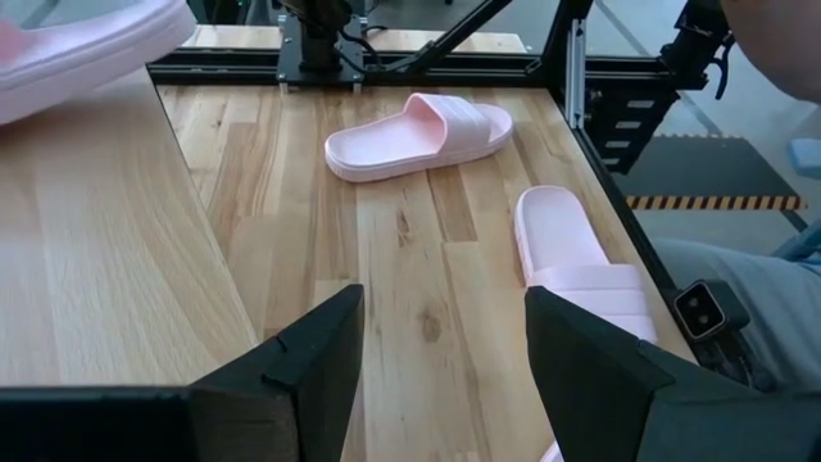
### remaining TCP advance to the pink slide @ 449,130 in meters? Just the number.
0.412

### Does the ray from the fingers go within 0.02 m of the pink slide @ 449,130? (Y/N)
N

